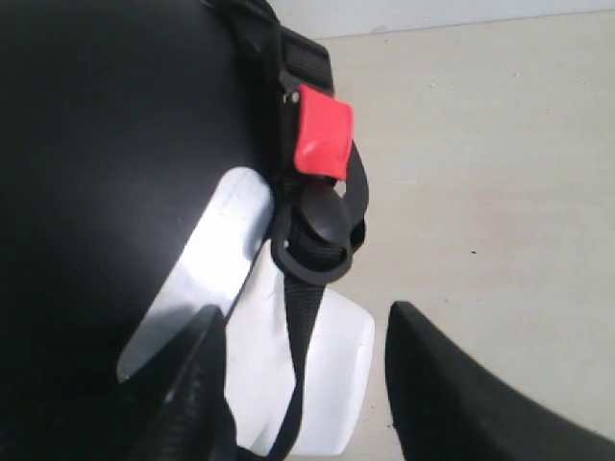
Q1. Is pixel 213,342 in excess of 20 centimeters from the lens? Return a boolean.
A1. false

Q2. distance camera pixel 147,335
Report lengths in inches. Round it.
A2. 5 inches

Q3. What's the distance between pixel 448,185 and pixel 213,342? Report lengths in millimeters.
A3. 436 millimeters

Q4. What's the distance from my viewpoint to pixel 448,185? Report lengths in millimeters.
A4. 500 millimeters

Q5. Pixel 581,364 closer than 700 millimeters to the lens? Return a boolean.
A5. true

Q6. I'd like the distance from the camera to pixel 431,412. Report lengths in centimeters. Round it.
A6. 8 centimeters

